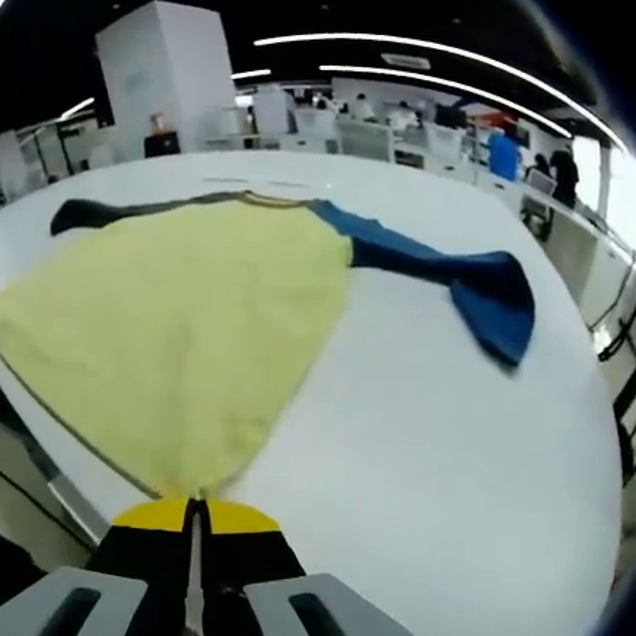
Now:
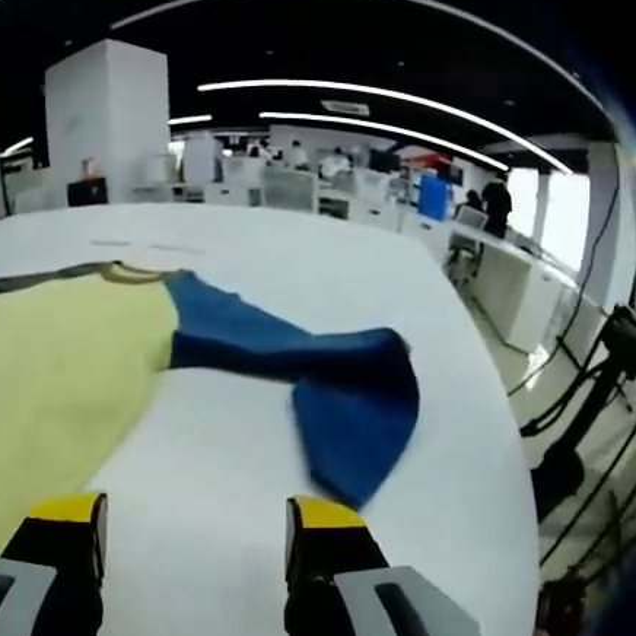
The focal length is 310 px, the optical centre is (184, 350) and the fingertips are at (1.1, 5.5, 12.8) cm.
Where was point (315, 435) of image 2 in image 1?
[476, 318]
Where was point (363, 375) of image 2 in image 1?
[494, 284]
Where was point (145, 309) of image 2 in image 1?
[307, 225]
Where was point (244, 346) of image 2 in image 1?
[413, 255]
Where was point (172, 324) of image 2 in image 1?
[340, 236]
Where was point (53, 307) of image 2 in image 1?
[206, 224]
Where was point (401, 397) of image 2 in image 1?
[521, 301]
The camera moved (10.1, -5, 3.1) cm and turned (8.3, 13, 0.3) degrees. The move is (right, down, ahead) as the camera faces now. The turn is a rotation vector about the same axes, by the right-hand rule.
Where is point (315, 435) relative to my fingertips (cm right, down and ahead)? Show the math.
Same point in image 1: (476, 318)
Lens distortion: too large to triangulate
Depth by eye ≈ 17.1 cm
Right of the camera ≈ 7.9 cm
Down from the camera ≈ 5.1 cm
Offset = (right, down, depth) − fingertips = (7.9, 5.1, 17.1) − (1.1, 5.5, 12.8) = (6.8, -0.4, 4.3) cm
Is that point where the fingertips would close? no
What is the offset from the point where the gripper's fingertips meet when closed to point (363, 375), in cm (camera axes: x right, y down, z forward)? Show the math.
Same point in image 1: (494, 284)
Lens distortion: too large to triangulate
Depth by eye ≈ 20.2 cm
Right of the camera ≈ 13.3 cm
Down from the camera ≈ 1.9 cm
Offset = (right, down, depth) − fingertips = (13.3, 1.9, 20.2) − (1.1, 5.5, 12.8) = (12.2, -3.6, 7.4) cm
Is that point where the fingertips would close? no
